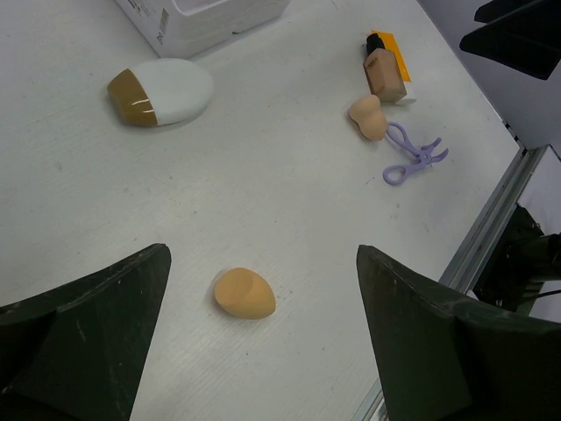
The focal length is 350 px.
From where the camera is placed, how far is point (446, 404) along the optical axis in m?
0.074

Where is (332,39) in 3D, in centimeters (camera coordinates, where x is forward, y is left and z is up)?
(46.0, -7.9, 23.4)

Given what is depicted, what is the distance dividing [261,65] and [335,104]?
0.104 m

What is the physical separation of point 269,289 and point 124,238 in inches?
5.10

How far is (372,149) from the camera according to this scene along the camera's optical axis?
0.441 metres

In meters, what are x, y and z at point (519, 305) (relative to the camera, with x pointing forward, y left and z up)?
(0.490, -0.354, -0.132)

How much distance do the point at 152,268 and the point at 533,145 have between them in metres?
0.770

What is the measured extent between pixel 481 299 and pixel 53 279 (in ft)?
1.601

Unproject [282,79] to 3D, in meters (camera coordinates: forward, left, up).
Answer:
(0.404, -0.010, 0.158)

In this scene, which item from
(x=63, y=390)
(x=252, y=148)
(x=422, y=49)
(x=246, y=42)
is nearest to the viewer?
(x=63, y=390)

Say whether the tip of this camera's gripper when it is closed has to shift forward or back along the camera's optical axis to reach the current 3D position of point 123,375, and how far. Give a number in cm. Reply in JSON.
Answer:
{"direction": "back", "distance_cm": 4.3}

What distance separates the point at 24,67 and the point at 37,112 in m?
0.041

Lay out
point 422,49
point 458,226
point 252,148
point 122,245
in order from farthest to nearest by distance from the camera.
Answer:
point 422,49, point 458,226, point 252,148, point 122,245

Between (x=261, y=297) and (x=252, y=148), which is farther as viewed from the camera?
(x=252, y=148)

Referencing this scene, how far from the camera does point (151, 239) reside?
0.969 ft

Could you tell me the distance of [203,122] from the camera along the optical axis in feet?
1.133

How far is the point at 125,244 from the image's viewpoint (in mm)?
285

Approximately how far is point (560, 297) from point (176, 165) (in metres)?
0.622

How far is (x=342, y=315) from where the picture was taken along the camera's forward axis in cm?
36.0

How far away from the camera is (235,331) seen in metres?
0.307

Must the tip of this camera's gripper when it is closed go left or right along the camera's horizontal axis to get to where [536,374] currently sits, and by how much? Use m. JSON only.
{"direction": "right", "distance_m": 0.045}

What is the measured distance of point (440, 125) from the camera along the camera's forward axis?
0.518m

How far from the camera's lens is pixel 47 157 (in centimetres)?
27.6

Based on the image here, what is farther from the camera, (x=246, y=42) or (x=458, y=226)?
(x=458, y=226)

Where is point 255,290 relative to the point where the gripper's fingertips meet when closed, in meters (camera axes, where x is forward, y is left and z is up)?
(0.135, 0.010, -0.047)

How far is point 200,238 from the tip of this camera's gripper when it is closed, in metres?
0.176

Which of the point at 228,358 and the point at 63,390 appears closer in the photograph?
the point at 63,390
